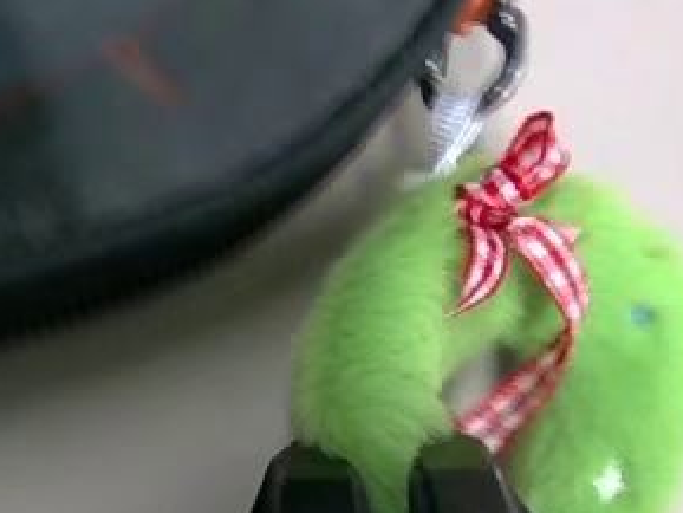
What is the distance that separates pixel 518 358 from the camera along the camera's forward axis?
119mm

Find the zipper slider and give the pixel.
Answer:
[485, 41]

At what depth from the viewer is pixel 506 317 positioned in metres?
0.11

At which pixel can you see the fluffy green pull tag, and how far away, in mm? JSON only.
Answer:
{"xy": [599, 374], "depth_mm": 120}

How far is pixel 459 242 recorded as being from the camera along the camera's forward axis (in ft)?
0.36

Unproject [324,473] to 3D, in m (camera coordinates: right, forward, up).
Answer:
(-0.001, 0.079, -0.019)

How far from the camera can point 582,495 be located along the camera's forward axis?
11.9cm

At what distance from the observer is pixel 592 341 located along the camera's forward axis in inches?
4.72

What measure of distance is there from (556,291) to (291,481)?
5.0cm

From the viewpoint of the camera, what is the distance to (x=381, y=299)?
99 mm

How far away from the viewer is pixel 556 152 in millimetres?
124

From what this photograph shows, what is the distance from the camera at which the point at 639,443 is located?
0.12 meters

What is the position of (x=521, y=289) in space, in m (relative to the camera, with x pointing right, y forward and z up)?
(0.021, 0.114, -0.004)
